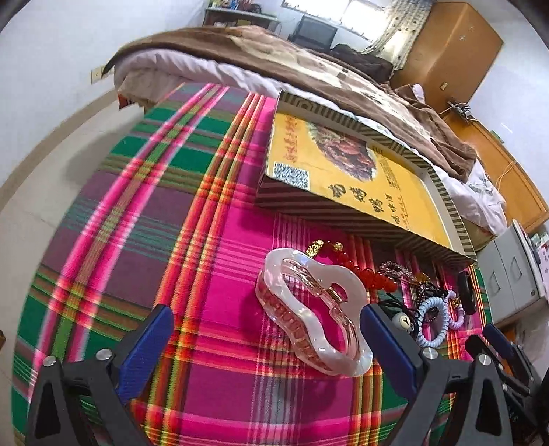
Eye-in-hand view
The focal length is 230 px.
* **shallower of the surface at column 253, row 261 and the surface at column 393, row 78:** The surface at column 253, row 261.
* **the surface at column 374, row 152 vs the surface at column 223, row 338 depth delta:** 9.2 in.
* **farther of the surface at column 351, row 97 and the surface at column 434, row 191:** The surface at column 351, row 97.
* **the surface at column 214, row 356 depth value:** 4.4 in.
